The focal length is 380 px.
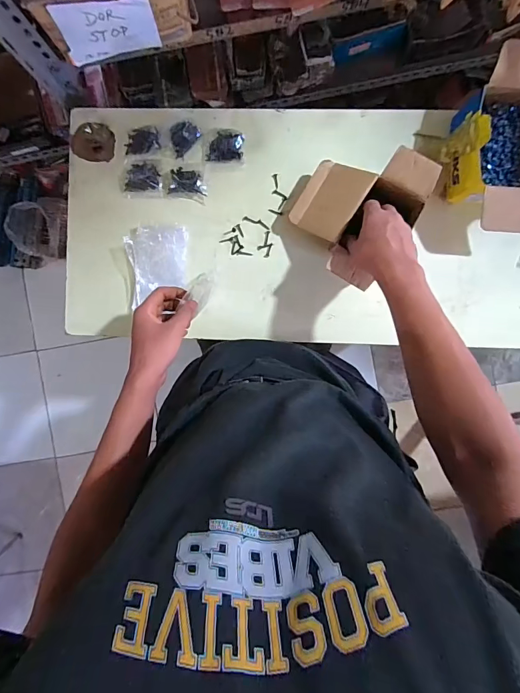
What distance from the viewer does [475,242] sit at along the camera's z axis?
0.639 meters

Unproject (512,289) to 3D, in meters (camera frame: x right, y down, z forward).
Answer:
(0.421, -0.103, 0.659)

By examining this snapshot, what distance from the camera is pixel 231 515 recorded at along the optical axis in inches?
9.82

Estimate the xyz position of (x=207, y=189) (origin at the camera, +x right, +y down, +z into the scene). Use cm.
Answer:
(-9.2, -27.3, 62.8)

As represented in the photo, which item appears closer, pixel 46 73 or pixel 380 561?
pixel 380 561

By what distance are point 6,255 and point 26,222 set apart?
142 millimetres

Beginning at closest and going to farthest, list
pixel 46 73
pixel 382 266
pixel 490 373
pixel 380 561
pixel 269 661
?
pixel 269 661, pixel 380 561, pixel 382 266, pixel 46 73, pixel 490 373

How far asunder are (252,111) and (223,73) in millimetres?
220

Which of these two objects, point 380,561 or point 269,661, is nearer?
point 269,661

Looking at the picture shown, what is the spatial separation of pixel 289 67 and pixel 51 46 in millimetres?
476

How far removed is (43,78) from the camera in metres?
0.552

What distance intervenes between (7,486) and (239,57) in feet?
5.278

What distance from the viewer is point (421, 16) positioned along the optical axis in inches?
28.77

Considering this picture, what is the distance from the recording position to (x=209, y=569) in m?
0.217

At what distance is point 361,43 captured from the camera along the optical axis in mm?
775

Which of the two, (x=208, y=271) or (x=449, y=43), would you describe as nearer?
(x=208, y=271)

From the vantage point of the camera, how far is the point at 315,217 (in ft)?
1.933

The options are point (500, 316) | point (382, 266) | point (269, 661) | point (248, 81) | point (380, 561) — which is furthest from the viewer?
point (248, 81)

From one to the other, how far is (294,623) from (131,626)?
0.077 metres

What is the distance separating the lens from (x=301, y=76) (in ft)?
2.521

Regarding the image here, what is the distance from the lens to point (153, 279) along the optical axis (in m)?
0.623

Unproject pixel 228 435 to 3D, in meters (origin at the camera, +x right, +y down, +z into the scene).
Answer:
(-0.027, 0.071, 0.330)

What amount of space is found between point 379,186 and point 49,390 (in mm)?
1349
